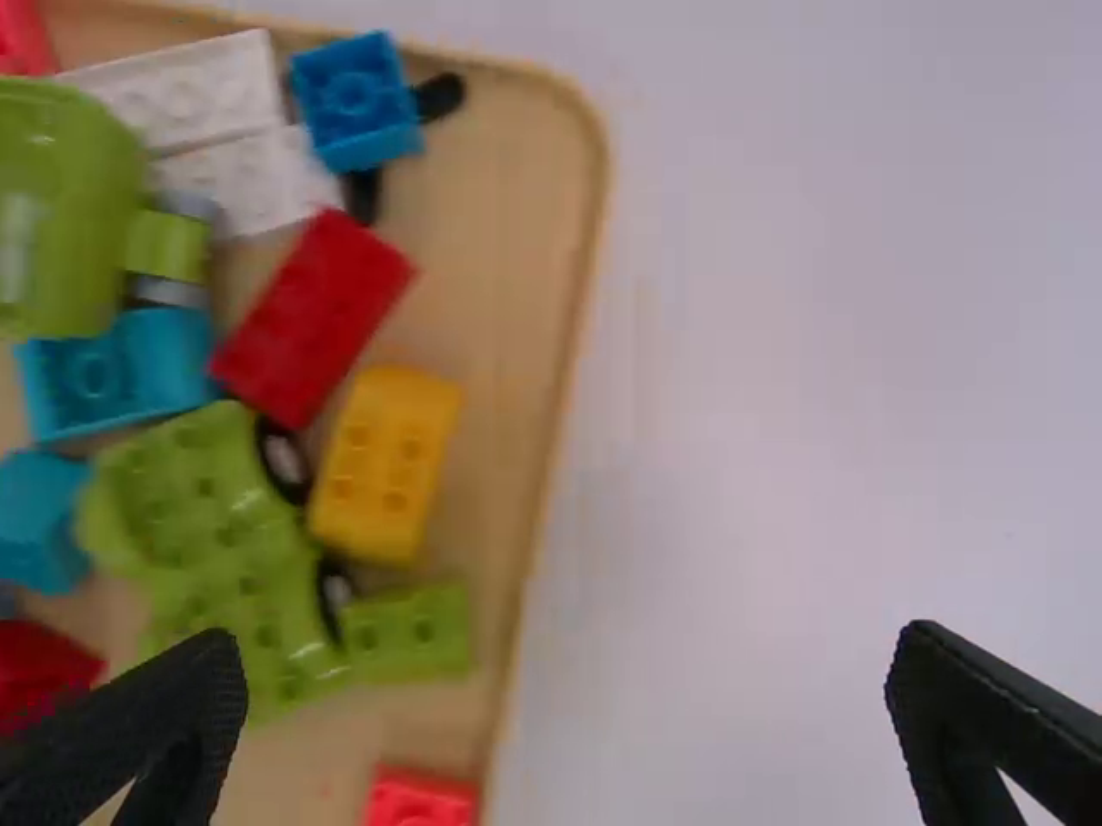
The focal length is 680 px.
Would a line sliding down from the top of the photo reach the yellow studded plastic block @ 388,443 before the red block @ 338,284? -> no
With the camera held level facing south, which way from centre lies the red block @ 338,284, west or east? -> east
